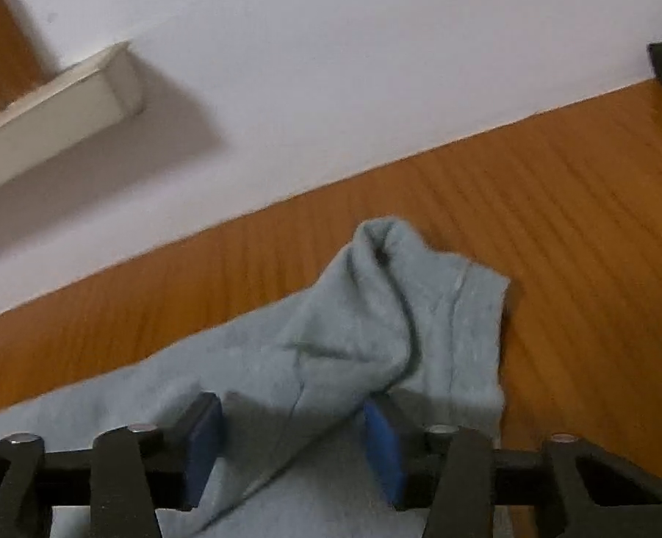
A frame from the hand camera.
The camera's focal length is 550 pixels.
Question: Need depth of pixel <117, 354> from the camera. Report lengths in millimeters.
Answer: 249

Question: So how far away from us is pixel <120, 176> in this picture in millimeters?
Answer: 285

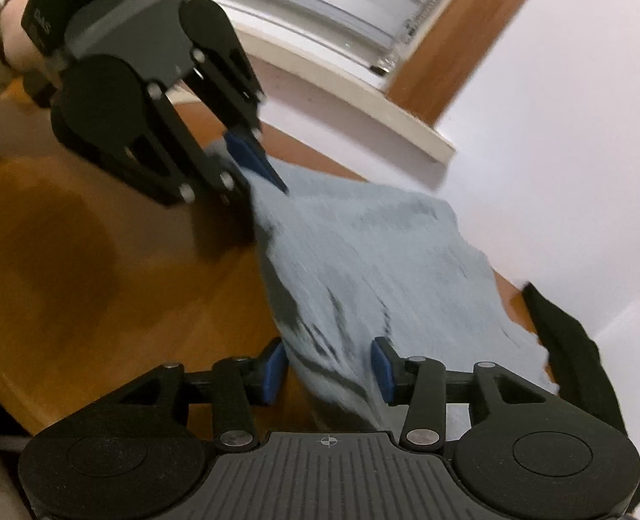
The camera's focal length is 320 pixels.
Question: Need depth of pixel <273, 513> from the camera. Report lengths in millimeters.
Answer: 37

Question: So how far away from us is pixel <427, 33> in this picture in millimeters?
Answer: 314

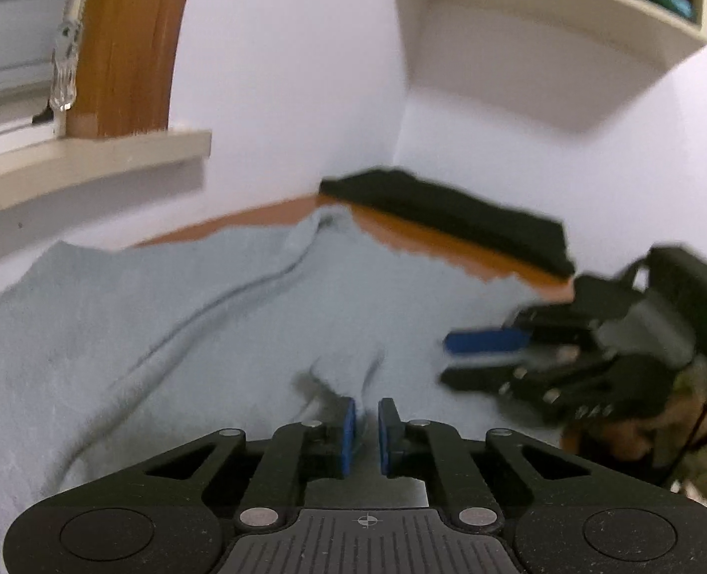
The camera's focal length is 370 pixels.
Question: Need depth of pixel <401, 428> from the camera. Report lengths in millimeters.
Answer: 106

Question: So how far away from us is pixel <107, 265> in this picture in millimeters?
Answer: 261

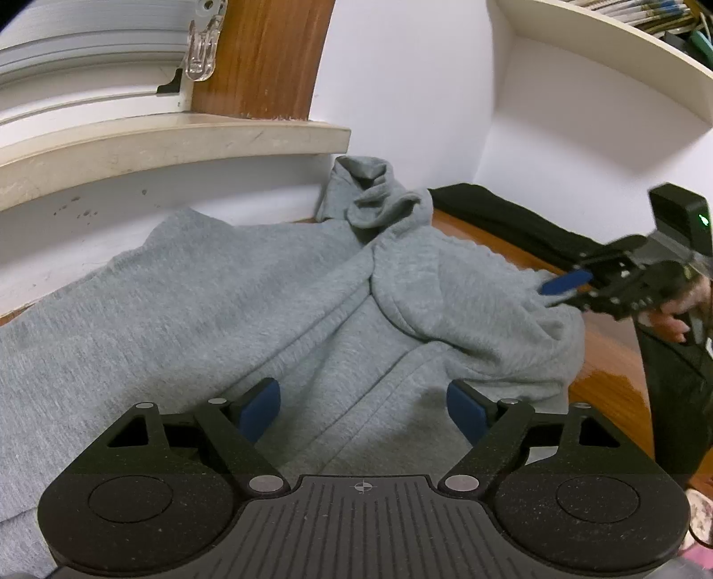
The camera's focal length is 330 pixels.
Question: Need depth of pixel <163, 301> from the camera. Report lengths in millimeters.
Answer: 176

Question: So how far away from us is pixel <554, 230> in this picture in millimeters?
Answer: 586

